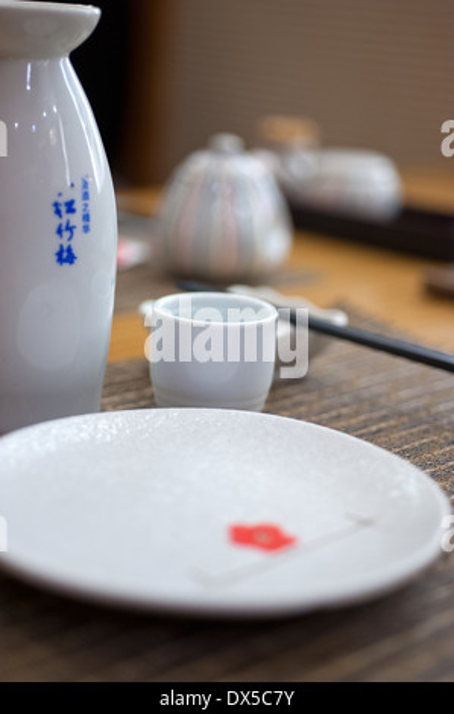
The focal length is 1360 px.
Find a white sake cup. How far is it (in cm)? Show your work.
Pixel: (211, 350)
Opposite edges: (148, 348), (274, 353)
Span in the image = sqrt((274 - 148)**2 + (353 - 348)**2) = 126 px
Actual span ~ 4.9 cm
Distance from the camera = focal length * actual span / span in the image = 1360 * 4.9 / 126 = 52.9 cm
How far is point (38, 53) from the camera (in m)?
0.476
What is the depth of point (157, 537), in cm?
41.6
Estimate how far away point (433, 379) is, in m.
0.612
